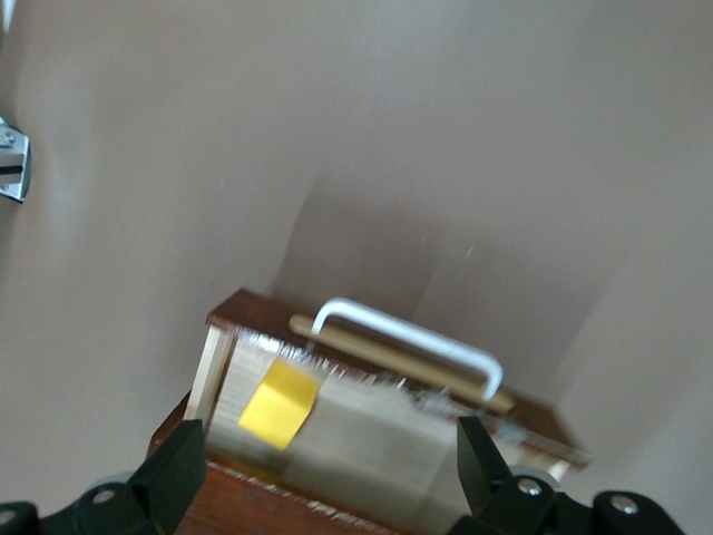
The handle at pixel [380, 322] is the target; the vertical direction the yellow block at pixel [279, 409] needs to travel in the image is up.
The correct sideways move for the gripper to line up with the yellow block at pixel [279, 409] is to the left.
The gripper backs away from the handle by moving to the left.
